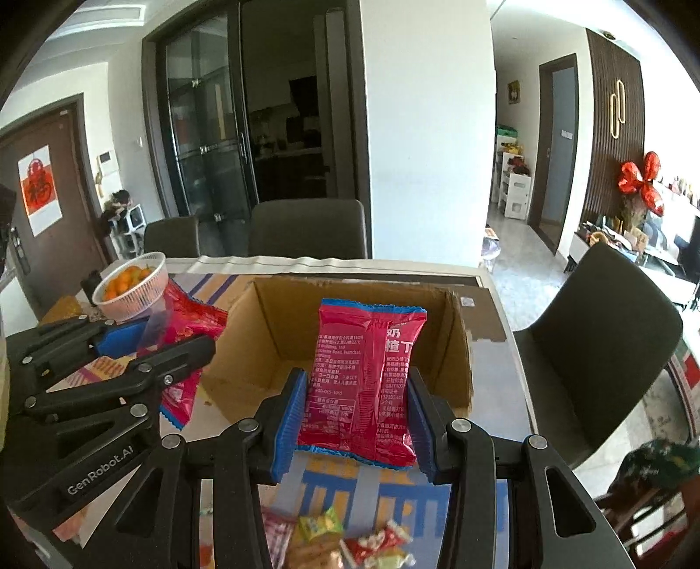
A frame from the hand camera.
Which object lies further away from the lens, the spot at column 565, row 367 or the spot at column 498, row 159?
the spot at column 498, row 159
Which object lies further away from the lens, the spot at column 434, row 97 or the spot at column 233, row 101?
the spot at column 233, row 101
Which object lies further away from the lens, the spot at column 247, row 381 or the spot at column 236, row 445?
the spot at column 247, row 381
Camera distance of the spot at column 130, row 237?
around 156.2 centimetres
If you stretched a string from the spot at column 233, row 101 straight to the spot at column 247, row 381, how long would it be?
around 162.1 centimetres
